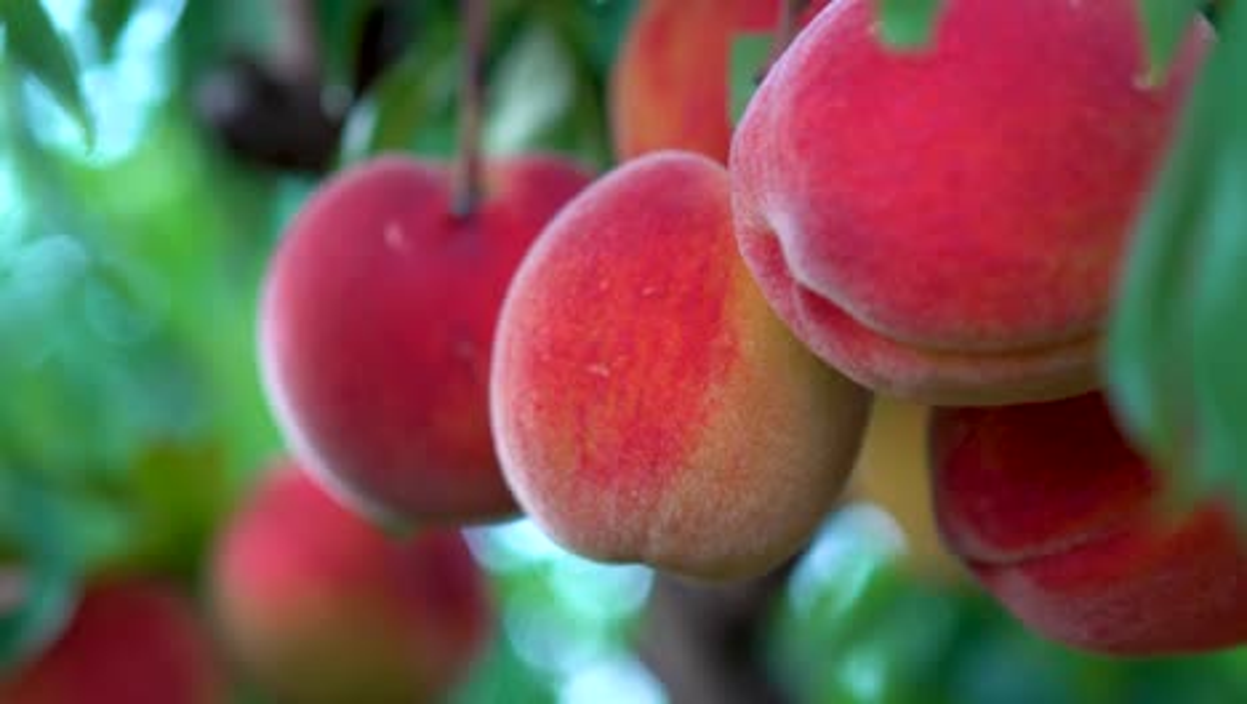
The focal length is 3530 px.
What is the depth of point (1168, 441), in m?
0.485
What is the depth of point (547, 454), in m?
0.620
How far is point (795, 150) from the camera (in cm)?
56.3
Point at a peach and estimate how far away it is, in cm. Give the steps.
Position in the image: (662, 382)
Edges: (587, 190), (742, 574)
Apparent span = sqrt((742 - 587)^2 + (574 - 190)^2) = 414 px
Physical span ≈ 7.2 cm
Distance from the camera = focal length * physical span / apparent span = 3530 * 7.2 / 414 = 61.4 cm
